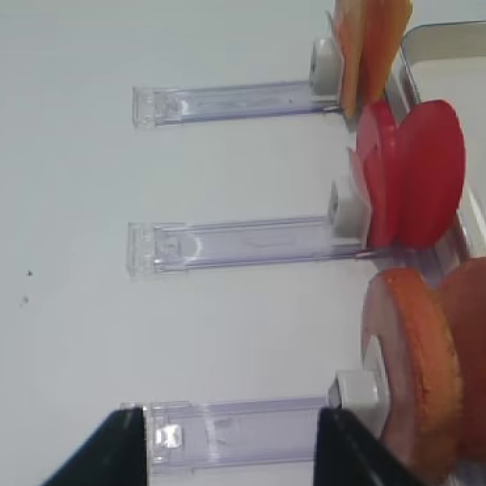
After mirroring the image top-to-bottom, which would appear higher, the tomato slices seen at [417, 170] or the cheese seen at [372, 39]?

the tomato slices

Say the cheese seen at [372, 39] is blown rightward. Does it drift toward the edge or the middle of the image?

the edge

